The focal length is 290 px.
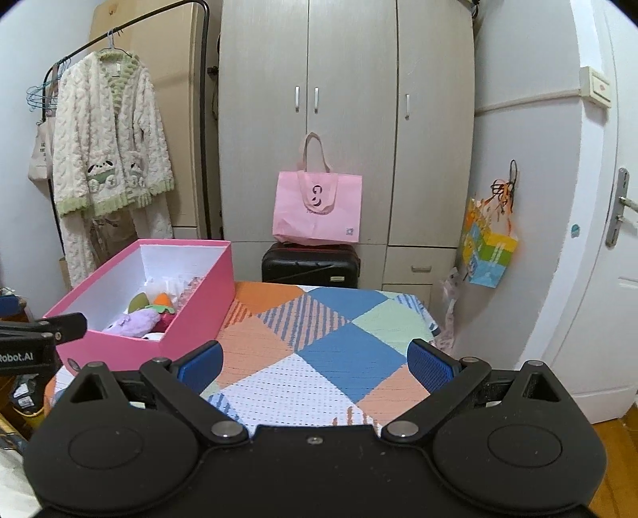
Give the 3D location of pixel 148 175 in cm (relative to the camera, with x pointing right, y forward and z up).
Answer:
(-67.4, 103.0, 42.0)

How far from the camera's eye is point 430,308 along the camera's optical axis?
133.5 cm

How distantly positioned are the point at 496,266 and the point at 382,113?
68.7cm

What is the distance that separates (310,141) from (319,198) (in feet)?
0.76

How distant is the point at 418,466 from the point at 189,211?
140.8 cm

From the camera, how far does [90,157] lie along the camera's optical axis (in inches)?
29.06

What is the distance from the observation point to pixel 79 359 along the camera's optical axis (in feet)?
0.92

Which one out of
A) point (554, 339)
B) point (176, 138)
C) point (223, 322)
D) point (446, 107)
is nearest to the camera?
point (223, 322)

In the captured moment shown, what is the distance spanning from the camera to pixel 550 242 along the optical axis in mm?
587

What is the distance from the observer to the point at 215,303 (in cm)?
42.9

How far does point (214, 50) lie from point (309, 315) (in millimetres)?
1372

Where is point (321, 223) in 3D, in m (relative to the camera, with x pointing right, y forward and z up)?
(0.028, 1.037, 0.192)

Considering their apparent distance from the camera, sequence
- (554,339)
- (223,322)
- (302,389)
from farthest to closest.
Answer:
1. (554,339)
2. (223,322)
3. (302,389)

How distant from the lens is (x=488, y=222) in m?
0.79

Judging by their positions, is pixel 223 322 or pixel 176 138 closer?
pixel 223 322

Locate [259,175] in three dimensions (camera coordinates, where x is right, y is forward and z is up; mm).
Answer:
(-210, 1095, 396)

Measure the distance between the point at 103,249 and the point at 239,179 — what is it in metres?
0.91

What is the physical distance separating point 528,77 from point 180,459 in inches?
42.66

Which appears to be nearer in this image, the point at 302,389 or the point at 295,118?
the point at 302,389

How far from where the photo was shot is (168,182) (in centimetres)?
108.3

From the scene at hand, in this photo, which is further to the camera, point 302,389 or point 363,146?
point 363,146

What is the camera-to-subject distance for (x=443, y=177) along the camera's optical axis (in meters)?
1.08

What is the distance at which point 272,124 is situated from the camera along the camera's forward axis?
39.62 inches
